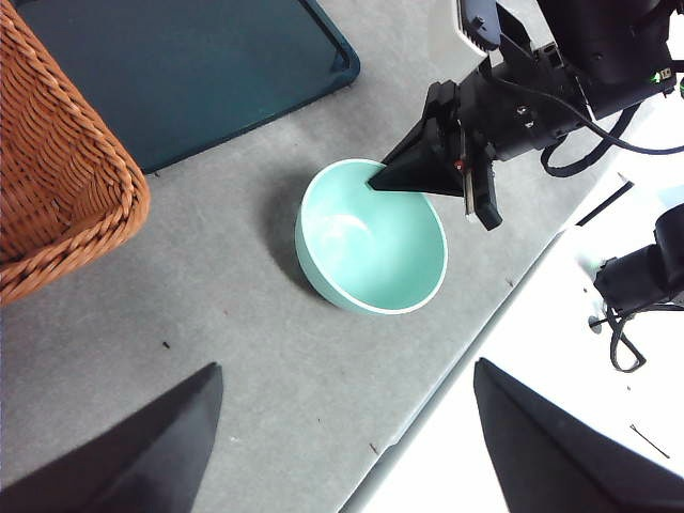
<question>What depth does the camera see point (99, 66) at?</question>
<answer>35.2 cm from the camera.</answer>
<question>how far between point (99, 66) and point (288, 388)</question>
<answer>~26.7 cm</answer>
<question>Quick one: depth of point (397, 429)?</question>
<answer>I'd say 35.9 cm.</answer>
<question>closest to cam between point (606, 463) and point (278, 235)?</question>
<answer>Point (606, 463) is nearer the lens.</answer>
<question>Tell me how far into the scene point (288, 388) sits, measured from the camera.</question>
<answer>33.3 cm, roughly.</answer>
